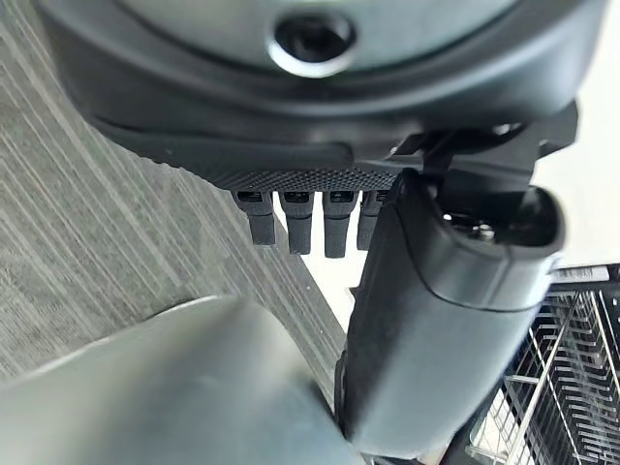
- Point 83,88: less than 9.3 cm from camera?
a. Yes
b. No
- a
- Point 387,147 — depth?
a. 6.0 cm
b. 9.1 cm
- a
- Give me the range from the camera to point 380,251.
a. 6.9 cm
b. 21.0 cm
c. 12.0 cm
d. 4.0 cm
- a
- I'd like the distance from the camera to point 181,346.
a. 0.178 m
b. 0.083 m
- b
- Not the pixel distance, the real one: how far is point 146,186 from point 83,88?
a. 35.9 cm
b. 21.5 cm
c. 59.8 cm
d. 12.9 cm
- c
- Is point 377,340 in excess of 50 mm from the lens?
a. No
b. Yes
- b
